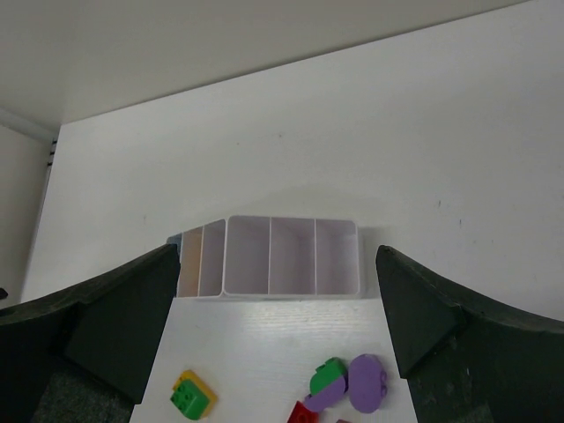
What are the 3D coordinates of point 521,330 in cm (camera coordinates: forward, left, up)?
(6.0, -4.1, -2.2)

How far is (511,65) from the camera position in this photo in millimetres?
488

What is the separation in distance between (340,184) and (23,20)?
564 mm

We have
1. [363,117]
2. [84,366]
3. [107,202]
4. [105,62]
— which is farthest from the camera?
[107,202]

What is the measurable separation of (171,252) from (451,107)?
489 mm

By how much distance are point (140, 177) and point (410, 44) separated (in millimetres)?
548

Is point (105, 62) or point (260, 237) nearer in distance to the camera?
point (260, 237)

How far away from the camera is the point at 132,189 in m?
0.683

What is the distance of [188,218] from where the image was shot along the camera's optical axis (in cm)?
61.3

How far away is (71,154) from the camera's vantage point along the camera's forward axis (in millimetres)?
786

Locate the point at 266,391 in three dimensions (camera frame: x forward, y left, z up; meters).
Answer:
(0.479, 0.032, -0.255)

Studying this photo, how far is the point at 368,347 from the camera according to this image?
44.9 centimetres

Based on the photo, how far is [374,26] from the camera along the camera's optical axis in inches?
22.17

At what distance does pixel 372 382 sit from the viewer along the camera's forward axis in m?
0.408

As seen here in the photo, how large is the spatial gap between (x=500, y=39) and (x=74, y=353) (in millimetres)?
627

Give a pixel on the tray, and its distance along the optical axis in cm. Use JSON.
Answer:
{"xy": [291, 293], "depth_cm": 43.7}

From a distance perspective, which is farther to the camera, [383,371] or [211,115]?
[211,115]

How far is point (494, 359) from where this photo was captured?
0.063m
